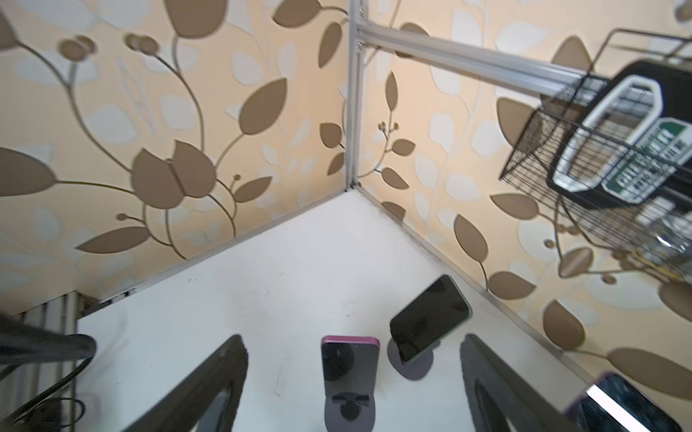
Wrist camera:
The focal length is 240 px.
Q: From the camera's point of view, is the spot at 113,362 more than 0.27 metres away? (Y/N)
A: Y
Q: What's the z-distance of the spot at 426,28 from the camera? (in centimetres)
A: 47.6 centimetres
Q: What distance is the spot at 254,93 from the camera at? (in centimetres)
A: 54.2 centimetres
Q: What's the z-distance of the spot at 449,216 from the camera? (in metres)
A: 0.598 metres
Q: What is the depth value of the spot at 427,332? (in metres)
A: 0.387 metres
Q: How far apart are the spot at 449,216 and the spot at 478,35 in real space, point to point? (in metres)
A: 0.349 metres
